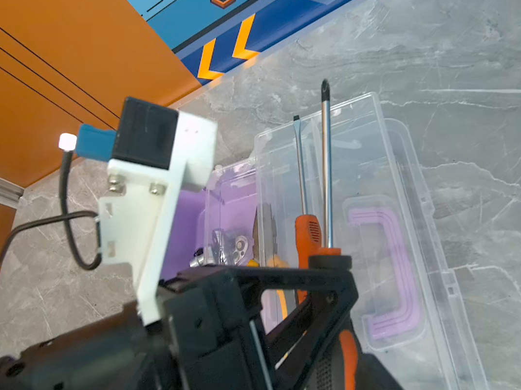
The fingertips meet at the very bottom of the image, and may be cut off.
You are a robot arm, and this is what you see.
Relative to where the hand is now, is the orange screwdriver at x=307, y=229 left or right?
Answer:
Right.
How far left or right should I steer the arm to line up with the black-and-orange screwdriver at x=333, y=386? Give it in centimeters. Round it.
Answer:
Right by 4 centimeters.
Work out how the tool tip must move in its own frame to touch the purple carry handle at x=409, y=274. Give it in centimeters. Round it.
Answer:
Right by 17 centimeters / down by 15 centimeters / forward by 20 centimeters.
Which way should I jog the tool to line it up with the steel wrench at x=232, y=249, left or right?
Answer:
Left.
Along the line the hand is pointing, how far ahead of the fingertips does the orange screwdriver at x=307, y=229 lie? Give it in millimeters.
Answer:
~162 millimeters.
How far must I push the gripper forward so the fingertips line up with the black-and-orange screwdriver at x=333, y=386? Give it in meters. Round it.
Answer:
~0.04 meters.
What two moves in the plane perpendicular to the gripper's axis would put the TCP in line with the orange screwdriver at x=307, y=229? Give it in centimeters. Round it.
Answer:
Right by 5 centimeters / down by 7 centimeters.
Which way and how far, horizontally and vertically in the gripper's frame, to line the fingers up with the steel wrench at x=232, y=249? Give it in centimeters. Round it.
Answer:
Left by 2 centimeters / down by 18 centimeters.
